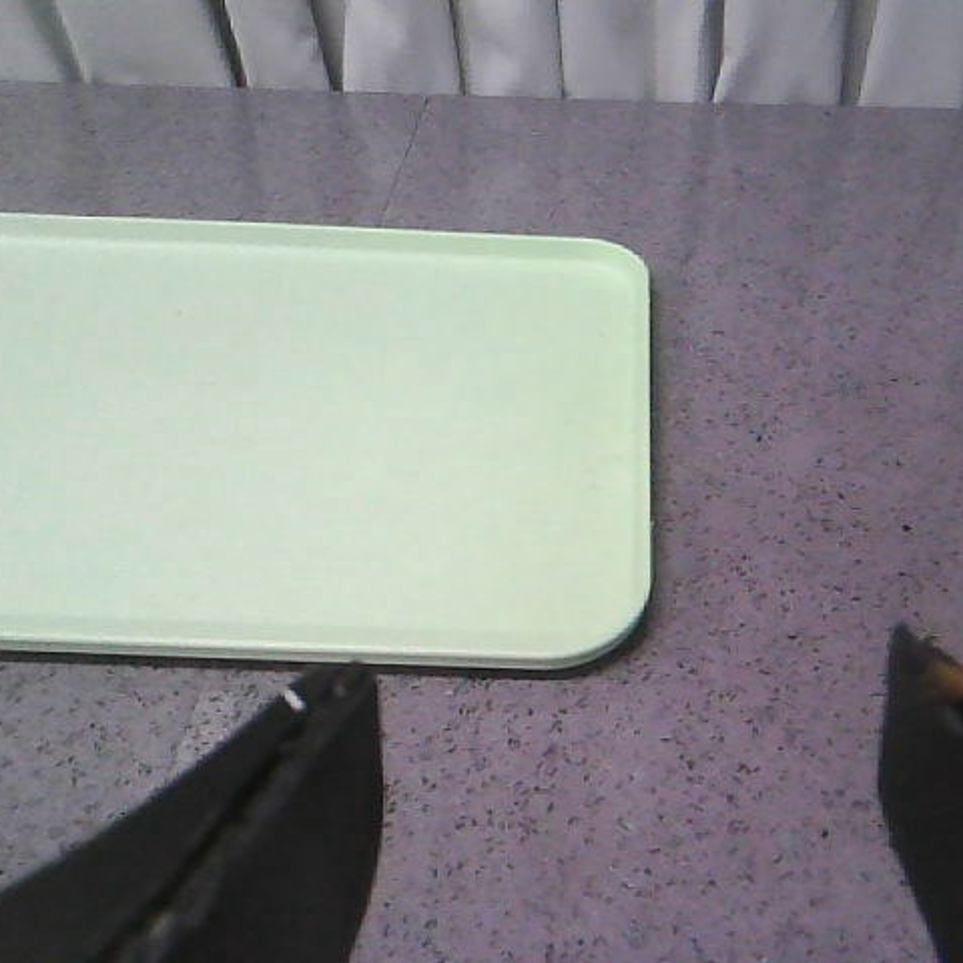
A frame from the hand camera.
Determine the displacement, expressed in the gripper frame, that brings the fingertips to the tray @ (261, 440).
Left 13.9 cm, then down 5.8 cm, then forward 26.4 cm.

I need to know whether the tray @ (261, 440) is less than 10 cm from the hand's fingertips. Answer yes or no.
No.

